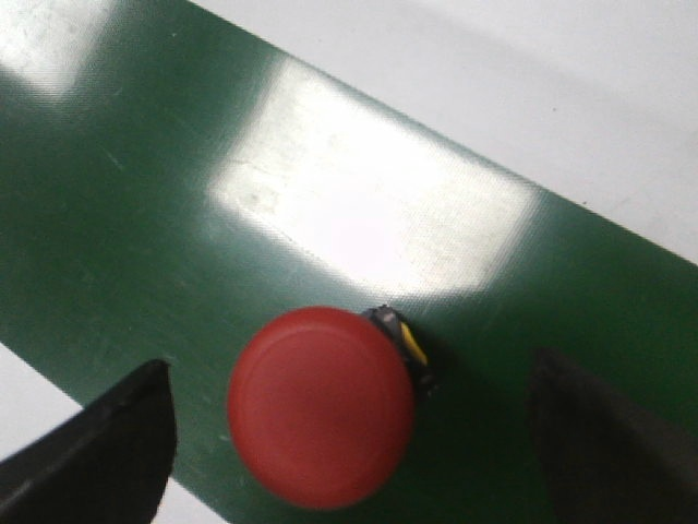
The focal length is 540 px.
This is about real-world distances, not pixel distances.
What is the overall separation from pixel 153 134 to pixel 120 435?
137 mm

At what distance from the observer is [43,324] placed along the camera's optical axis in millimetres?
199

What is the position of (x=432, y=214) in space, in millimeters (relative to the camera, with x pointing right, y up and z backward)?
(29, 12, -179)

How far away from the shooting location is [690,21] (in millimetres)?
245

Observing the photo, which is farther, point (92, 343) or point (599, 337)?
point (92, 343)

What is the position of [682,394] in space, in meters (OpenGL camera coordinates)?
(0.098, -0.042, -0.158)

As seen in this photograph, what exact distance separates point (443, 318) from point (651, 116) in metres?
0.15

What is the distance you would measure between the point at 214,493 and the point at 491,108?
0.20m

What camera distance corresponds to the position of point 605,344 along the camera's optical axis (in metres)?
0.16

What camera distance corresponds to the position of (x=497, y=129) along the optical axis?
0.819ft

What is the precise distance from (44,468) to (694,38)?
289mm

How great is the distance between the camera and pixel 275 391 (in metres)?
0.11

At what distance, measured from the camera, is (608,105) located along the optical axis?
24.5 centimetres

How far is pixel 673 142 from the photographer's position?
0.778ft

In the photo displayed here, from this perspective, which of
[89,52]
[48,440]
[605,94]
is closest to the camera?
[48,440]

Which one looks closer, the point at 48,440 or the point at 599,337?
the point at 48,440

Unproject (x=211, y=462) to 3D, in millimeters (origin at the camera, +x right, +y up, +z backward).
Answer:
(-45, -71, -181)

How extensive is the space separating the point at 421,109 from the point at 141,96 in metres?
0.12

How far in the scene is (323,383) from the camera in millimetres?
110

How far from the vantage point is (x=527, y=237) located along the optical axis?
0.565 feet

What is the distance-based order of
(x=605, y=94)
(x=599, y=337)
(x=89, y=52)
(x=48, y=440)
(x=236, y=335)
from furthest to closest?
(x=605, y=94), (x=89, y=52), (x=236, y=335), (x=599, y=337), (x=48, y=440)

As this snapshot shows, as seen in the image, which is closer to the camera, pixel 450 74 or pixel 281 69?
pixel 281 69
